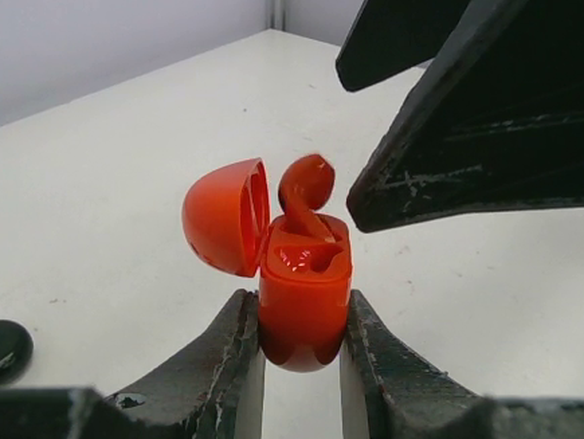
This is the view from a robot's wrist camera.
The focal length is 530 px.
[request] How much distance separates the camera from the point at (369, 93)?
A: 14.2 inches
B: 53.4 inches
C: 27.5 inches
[reply] C
[request] Say the depth of the point at (108, 86).
A: 15.4 inches
B: 53.1 inches
C: 98.8 inches
D: 28.6 inches
[reply] D
[request] what is distance of the point at (125, 232) to the camera
A: 17.7 inches
B: 12.2 inches
[reply] A
[request] camera to the point at (509, 286) distance pls
A: 32.4 inches
B: 16.0 inches
[reply] B
[request] How far off is the point at (108, 86) from the point at (428, 15)?
A: 15.6 inches
B: 24.5 inches
C: 38.7 inches
D: 60.9 inches
[reply] B
[request] Between the point at (222, 391) and the point at (428, 15), what's closest to the camera?
A: the point at (428, 15)
B: the point at (222, 391)
[reply] B
